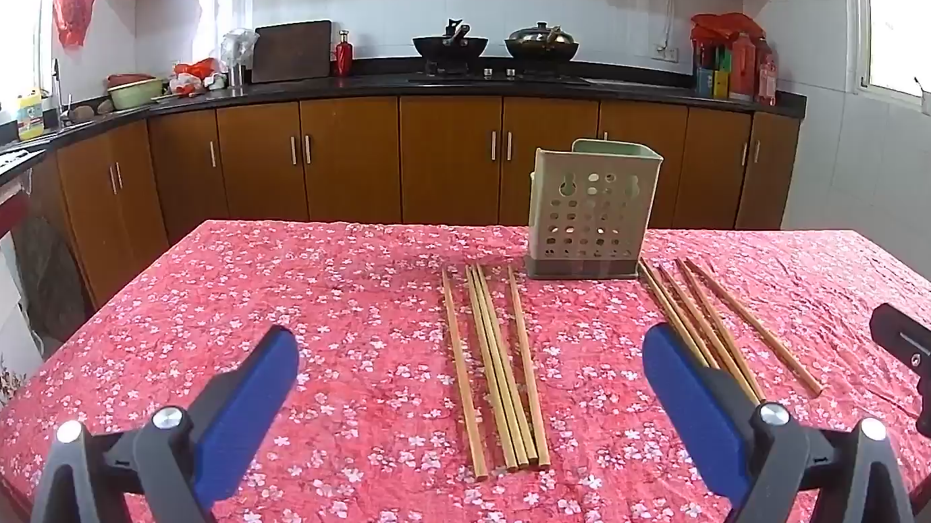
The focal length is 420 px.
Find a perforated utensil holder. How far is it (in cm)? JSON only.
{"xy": [589, 216], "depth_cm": 42.0}
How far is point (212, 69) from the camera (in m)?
1.758
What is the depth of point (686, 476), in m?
0.199
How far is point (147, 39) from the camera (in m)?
1.706
